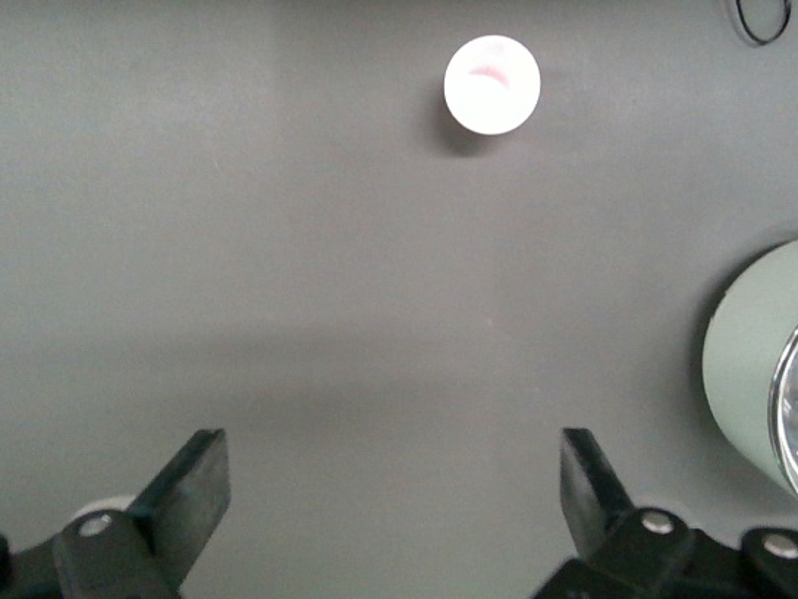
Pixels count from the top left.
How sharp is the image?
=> Slightly soft and grainy
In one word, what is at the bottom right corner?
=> Gripper
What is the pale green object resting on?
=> The pale green object is resting on a plain grey surface.
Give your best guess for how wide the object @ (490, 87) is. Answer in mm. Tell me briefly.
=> Around 82mm, I'd say.
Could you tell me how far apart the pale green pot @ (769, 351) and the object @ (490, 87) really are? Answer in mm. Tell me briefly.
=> About 324mm.
